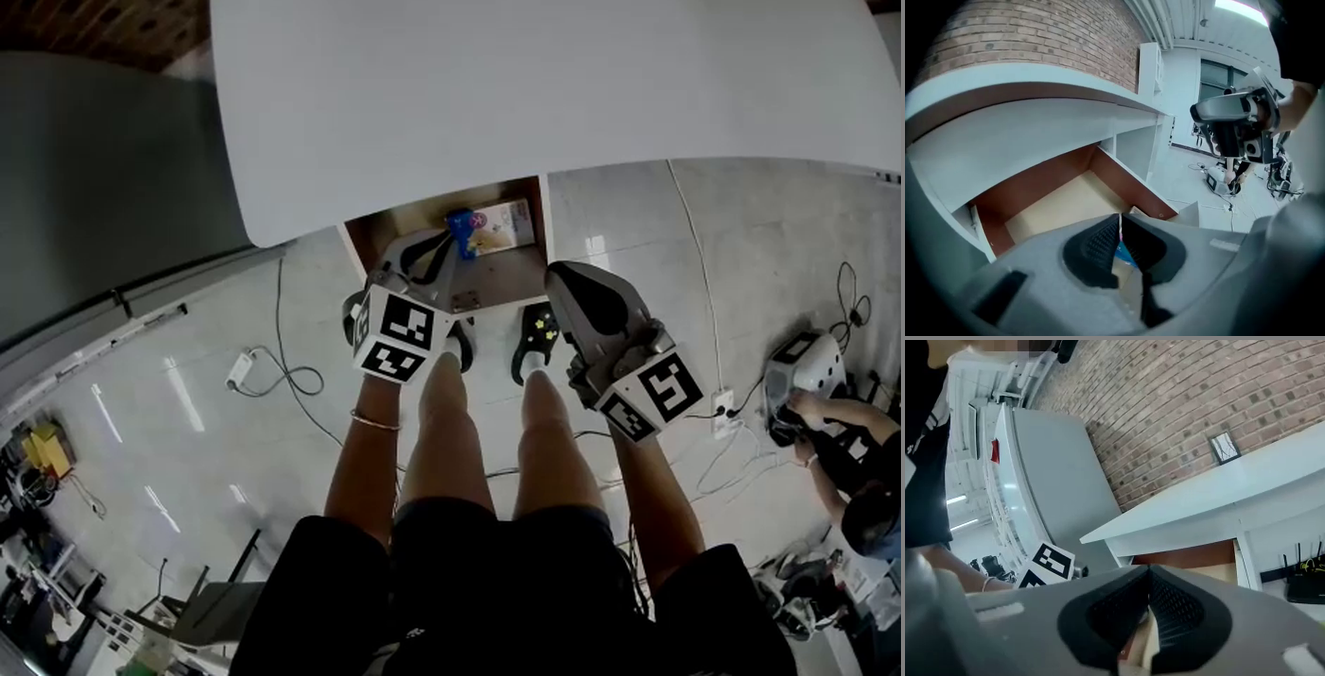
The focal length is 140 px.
How far is pixel (1282, 515) from where the picture was taken?
Answer: 12.0 cm
How far is pixel (1112, 560) from where the picture was taken?
Answer: 83.3 cm
How far is pixel (1116, 576) from where the picture was taken?
Answer: 9.4 cm
How far is pixel (1149, 401) from where the picture was taken?
Answer: 67.7 cm
How far is pixel (1217, 510) from where the picture was taken?
Answer: 18.1 cm
How far is pixel (1132, 550) from where the picture was taken?
Answer: 34.2 cm
